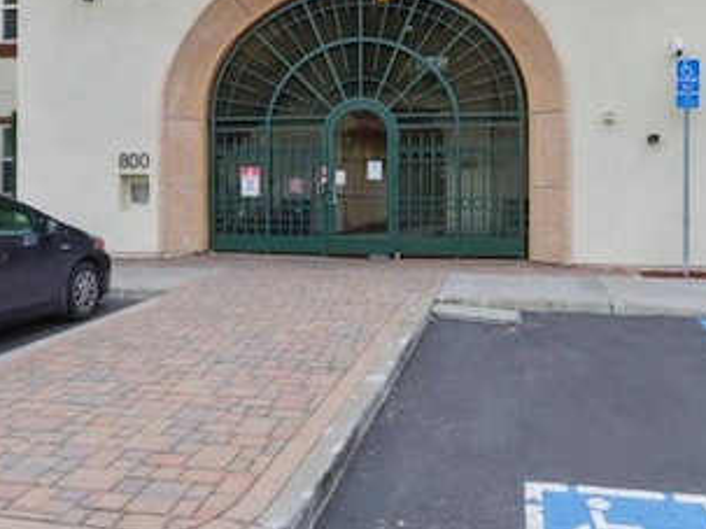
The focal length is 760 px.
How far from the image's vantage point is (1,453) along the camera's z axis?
4.35 m

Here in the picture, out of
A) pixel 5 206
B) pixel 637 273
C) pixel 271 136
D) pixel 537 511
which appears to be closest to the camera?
pixel 537 511

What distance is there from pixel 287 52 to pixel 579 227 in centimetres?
554

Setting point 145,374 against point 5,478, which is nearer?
point 5,478

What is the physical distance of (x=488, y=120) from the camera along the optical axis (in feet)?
39.4

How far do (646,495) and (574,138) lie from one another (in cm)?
802

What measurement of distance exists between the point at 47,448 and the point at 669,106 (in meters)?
9.65

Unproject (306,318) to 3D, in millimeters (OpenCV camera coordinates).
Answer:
(-473, 522, 7913)

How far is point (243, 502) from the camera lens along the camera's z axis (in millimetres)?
3702

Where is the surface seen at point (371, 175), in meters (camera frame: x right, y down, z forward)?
(0.32, -1.51, 12.57)

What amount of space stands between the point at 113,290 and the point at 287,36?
5.28 metres

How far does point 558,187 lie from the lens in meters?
11.4

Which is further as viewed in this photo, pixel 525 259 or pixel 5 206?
pixel 525 259

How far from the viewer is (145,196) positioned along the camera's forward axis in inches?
505

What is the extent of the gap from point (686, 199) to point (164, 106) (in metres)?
8.29

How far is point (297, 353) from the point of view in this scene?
21.5 feet

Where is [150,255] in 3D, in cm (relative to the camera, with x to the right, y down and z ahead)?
(-337, -20, 1275)

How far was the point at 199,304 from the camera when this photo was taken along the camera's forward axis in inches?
341

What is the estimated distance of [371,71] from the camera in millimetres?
12272

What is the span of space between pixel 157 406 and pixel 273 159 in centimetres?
818

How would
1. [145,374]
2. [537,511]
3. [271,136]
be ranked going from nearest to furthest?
[537,511], [145,374], [271,136]

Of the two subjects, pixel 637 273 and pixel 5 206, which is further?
pixel 637 273

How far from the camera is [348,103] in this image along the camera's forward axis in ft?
40.4
